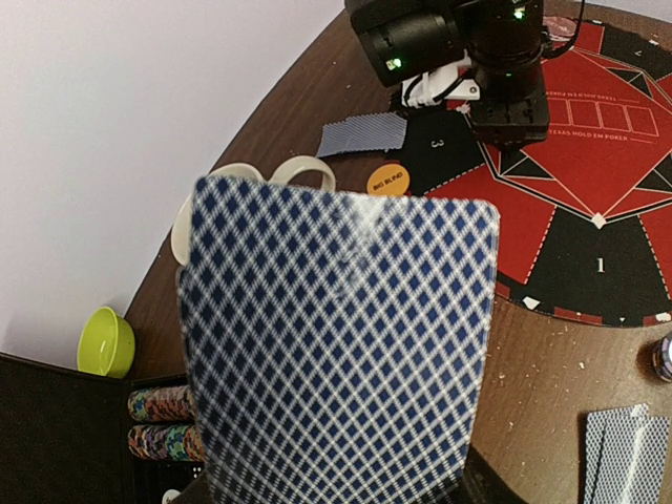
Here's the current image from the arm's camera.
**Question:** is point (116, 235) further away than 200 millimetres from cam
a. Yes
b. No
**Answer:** a

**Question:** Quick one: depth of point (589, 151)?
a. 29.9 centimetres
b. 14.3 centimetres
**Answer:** a

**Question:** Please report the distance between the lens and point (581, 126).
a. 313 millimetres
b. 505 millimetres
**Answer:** a

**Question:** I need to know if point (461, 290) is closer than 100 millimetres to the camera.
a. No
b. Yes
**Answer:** b

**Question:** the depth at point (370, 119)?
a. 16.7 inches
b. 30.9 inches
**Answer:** a

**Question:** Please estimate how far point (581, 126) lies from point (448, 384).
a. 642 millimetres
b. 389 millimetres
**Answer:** b

